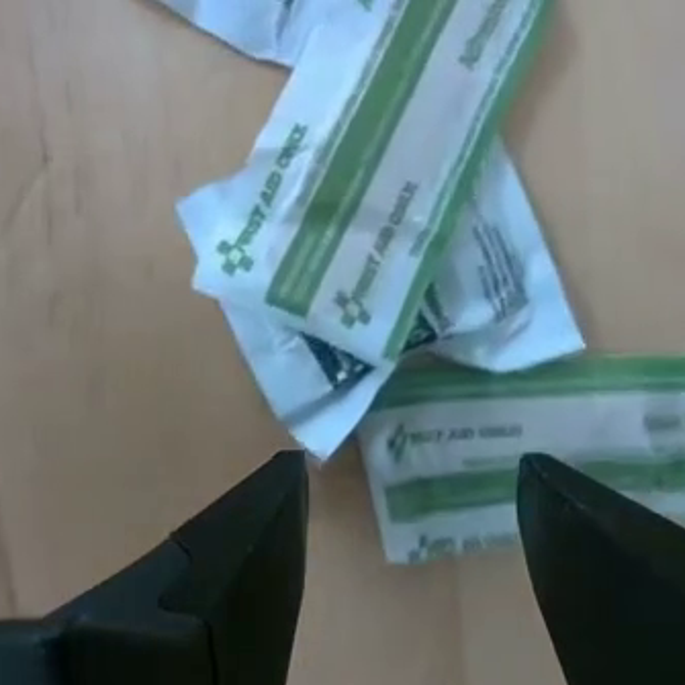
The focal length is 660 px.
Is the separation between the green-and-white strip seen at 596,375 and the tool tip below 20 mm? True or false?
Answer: False.
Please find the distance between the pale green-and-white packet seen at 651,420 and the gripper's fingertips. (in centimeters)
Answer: Approximately 5.3 cm.
